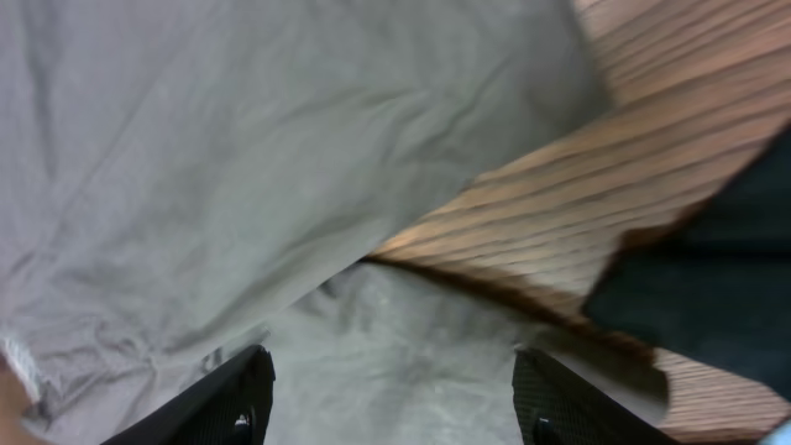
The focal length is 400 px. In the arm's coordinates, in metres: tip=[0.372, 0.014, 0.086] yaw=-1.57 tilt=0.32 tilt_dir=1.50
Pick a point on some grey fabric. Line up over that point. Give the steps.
Grey fabric: pixel (237, 134)
Going straight down, the gripper lands at: (461, 219)
Gap right in the image ~ -0.117 m
Gap up in the image ~ 0.029 m
Image right, in the arm's axes = (cos(yaw), sin(yaw)) = (cos(-1.57), sin(-1.57)) = (0.001, -1.000)
Image up, in the arm's axes = (-sin(yaw), cos(yaw)) = (1.000, 0.001)
Move = gap right * image right + gap up * image up = -0.117 * (0.001, -1.000) + 0.029 * (1.000, 0.001) = (0.029, 0.117) m
Target = tip + move = (0.372, 0.014) + (0.029, 0.117) = (0.401, 0.131) m
Length of the move = sqrt(0.029**2 + 0.117**2) = 0.121 m
Lined up before moving (within 0.02 m)? 0.121 >= 0.02, so no
